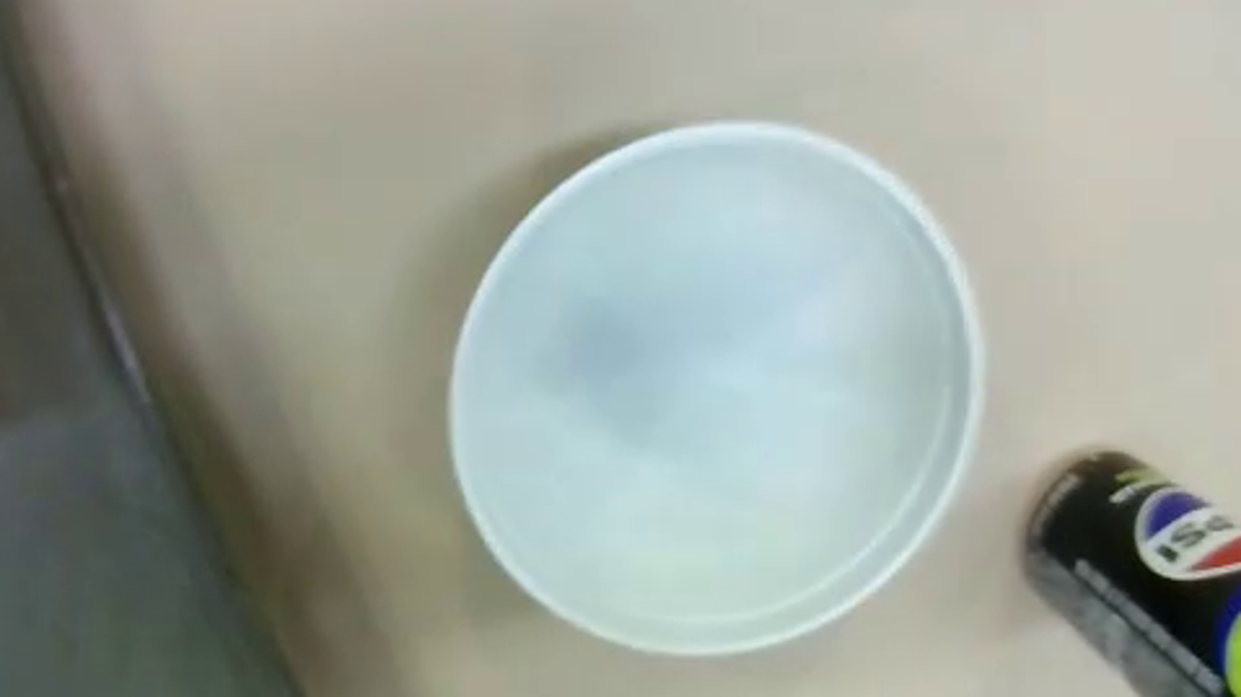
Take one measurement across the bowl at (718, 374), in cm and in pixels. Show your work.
Physical size ≈ 11.4 cm
Opposite edges: (520, 584), (910, 194)
Size in pixels = √((910 - 520)² + (584 - 194)²) = 552 px
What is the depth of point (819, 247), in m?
0.226
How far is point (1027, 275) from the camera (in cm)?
22.9
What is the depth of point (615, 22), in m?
0.210
